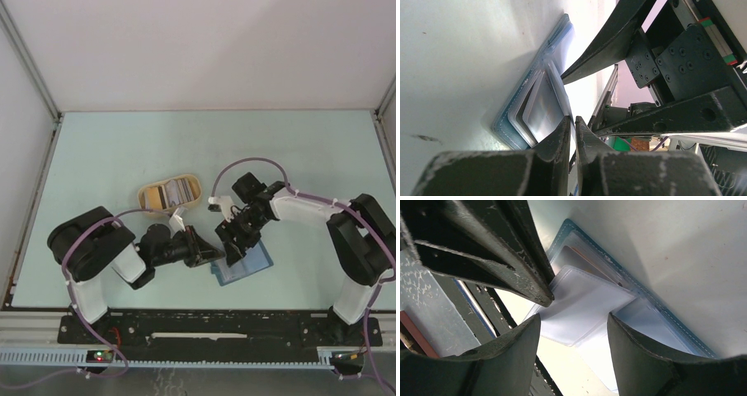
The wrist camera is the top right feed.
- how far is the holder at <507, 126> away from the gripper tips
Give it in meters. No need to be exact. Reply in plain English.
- Distance from the claw tips to the holder at <507, 126> is estimated at 0.05 m.
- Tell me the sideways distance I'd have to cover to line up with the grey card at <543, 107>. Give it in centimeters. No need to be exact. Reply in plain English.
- The TCP must translate sideways to align with the grey card at <543, 107>, by 3 cm to the left.
